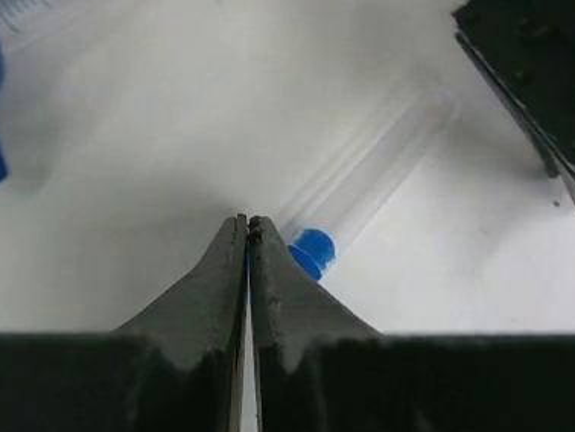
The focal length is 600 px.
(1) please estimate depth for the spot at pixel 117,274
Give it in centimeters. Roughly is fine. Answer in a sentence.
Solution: The scene depth at the spot at pixel 117,274 is 14 centimetres.
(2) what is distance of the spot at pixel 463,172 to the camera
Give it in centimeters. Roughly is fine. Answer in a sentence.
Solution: The distance between the lens and the spot at pixel 463,172 is 20 centimetres.
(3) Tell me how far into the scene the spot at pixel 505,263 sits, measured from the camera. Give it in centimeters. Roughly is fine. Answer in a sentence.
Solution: The spot at pixel 505,263 appears at a camera distance of 20 centimetres.
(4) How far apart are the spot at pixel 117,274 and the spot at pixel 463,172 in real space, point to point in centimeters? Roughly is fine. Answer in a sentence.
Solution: Going straight from the spot at pixel 117,274 to the spot at pixel 463,172 covers 11 centimetres.
